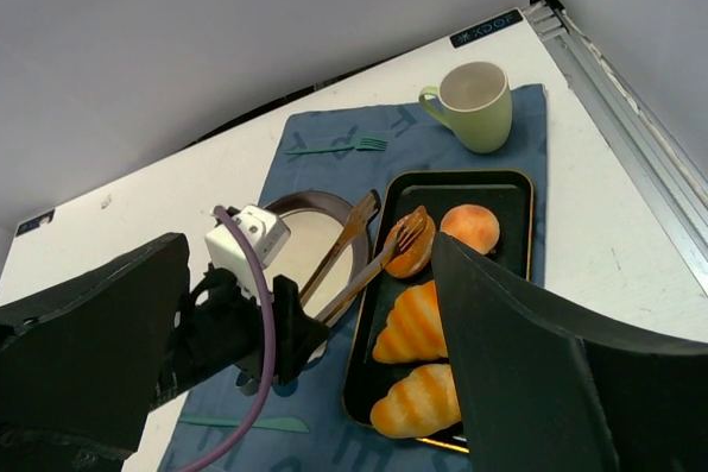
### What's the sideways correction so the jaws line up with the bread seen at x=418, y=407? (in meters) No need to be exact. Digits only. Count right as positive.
+0.09

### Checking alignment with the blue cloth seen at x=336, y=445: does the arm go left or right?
right

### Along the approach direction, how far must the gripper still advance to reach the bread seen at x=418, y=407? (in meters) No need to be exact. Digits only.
0.04

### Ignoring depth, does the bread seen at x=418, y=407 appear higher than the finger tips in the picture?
no

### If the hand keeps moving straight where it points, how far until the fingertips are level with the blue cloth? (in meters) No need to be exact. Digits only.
0.02

